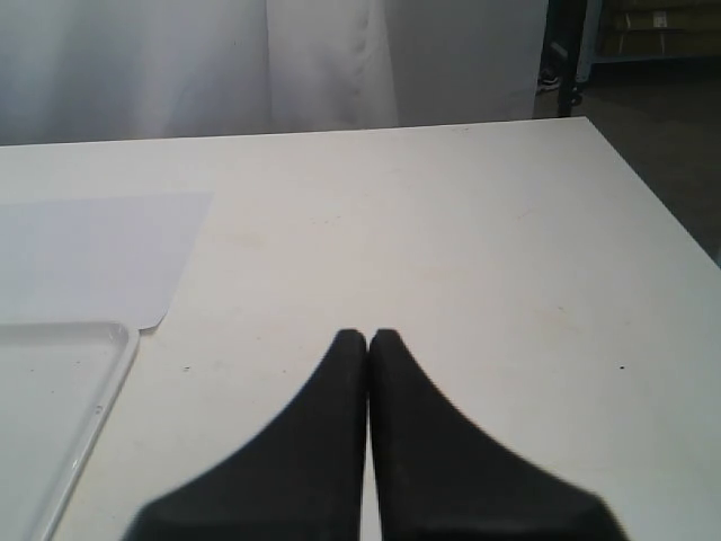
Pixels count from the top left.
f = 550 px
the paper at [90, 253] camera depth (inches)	19
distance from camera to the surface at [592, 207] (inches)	20
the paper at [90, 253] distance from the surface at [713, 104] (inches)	131
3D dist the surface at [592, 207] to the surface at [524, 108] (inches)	20
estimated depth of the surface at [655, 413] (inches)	13
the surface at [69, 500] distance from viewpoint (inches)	11
